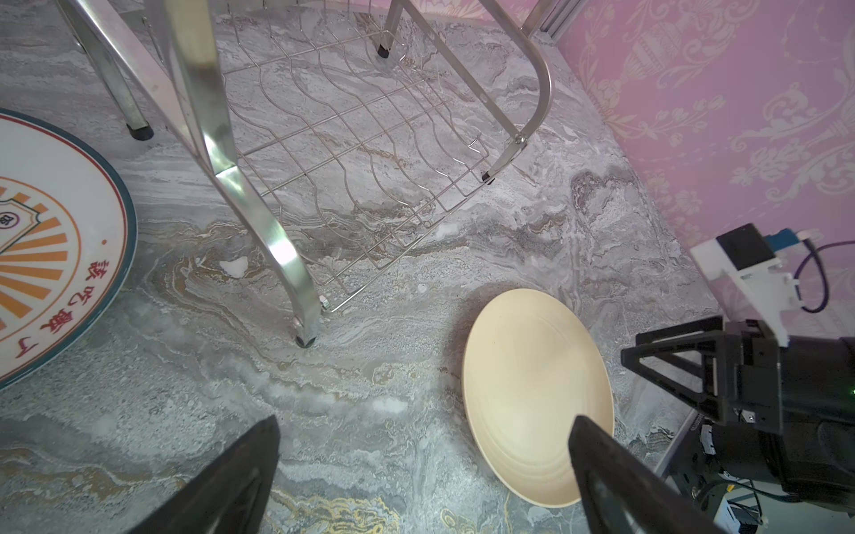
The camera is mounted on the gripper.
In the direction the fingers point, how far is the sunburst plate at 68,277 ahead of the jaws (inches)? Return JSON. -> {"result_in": 4.8}
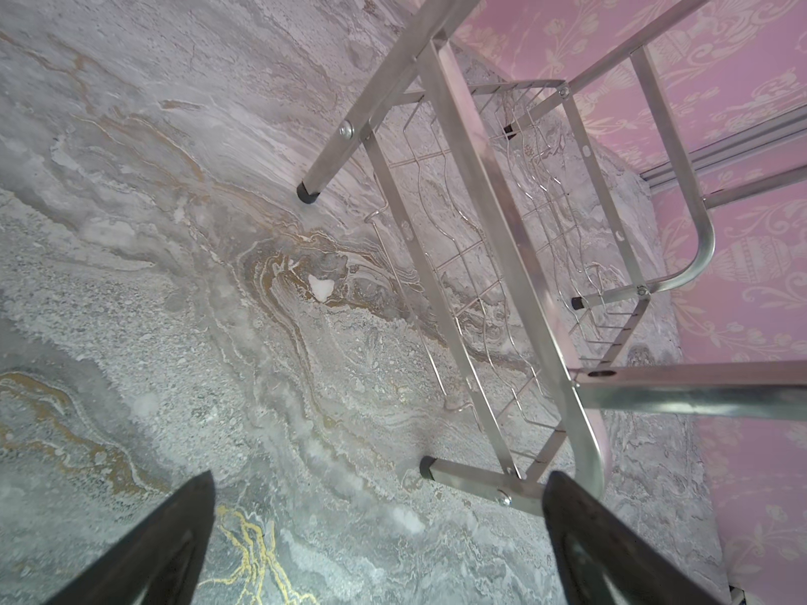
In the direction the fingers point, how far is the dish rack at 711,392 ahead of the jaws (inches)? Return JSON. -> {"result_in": 1.0}
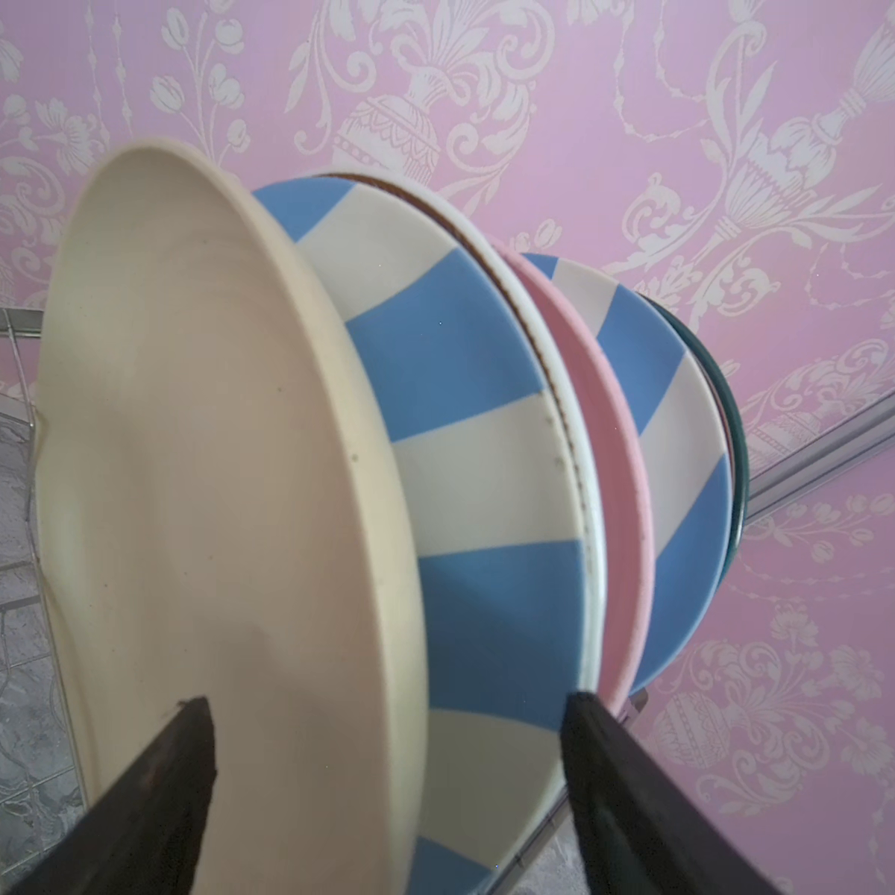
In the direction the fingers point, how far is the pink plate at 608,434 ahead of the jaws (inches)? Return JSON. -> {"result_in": 2.1}
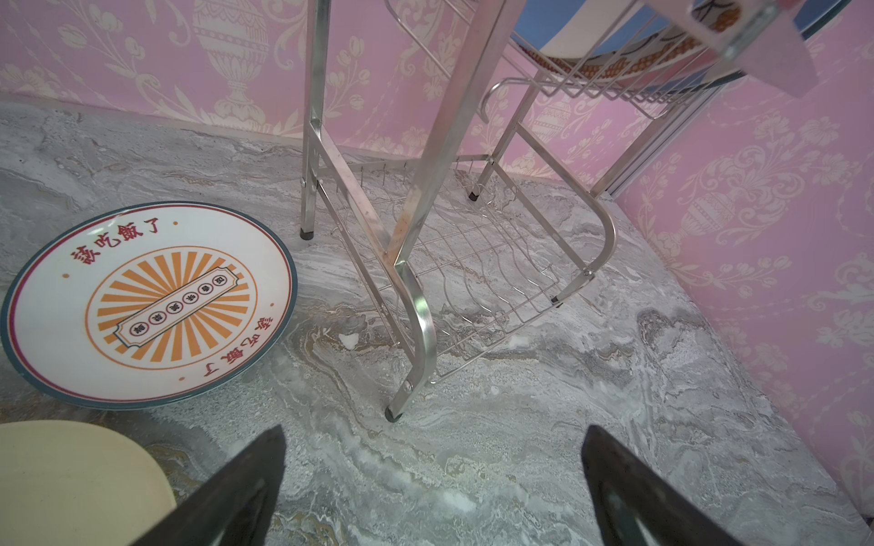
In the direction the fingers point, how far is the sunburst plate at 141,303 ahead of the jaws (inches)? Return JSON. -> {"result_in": 6.7}
